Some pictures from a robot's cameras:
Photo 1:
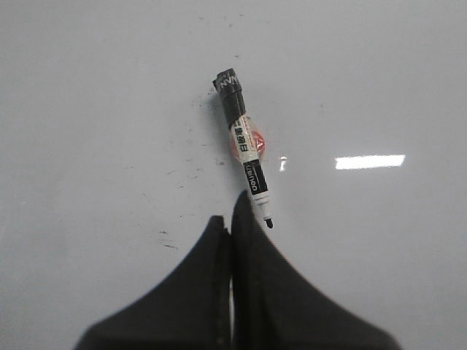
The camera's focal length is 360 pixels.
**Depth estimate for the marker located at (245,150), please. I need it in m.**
0.299

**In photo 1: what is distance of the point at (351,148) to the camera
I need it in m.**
0.318

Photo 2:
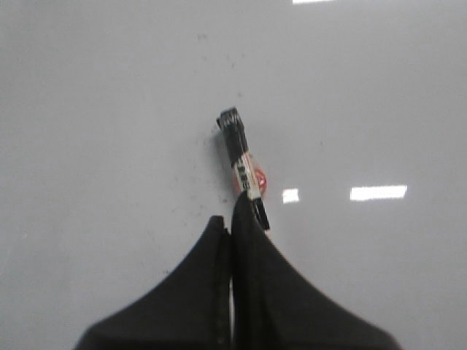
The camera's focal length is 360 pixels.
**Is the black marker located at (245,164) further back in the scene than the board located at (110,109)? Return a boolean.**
false

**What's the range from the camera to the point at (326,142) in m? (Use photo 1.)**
0.321

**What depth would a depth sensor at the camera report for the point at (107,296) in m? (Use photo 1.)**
0.316

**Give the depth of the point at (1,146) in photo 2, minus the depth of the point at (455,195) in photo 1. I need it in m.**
0.055

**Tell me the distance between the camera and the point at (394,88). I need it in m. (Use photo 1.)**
0.321

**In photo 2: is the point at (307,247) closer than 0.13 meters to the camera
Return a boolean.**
false

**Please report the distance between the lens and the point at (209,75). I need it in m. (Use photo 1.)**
0.334

